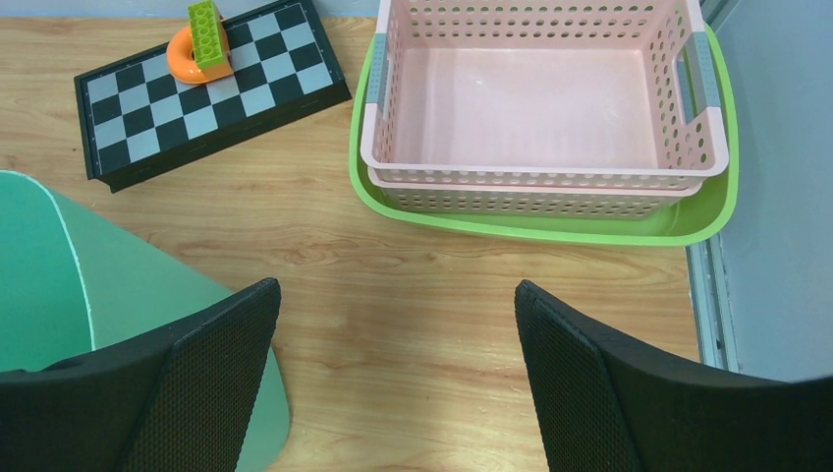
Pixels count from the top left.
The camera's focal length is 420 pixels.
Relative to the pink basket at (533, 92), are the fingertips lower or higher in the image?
lower

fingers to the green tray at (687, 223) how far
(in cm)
36.1 cm

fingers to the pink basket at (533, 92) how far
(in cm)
38.7 cm

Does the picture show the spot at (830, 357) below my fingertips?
yes

